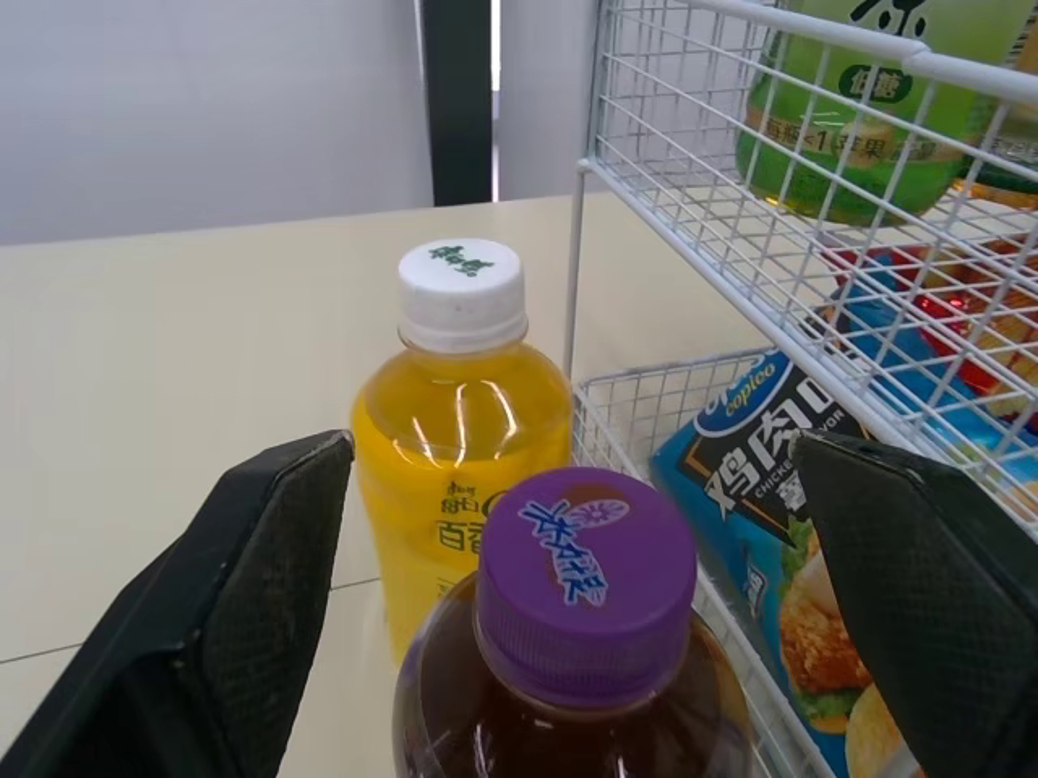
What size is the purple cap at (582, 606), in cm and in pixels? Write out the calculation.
Physical span ≈ 2.9 cm
Edges: (570, 706), (599, 470)
Span in pixels = √((599 - 570)² + (706 - 470)²) = 238 px
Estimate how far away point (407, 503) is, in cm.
15.1
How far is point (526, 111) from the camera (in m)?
0.705
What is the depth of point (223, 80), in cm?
59.1
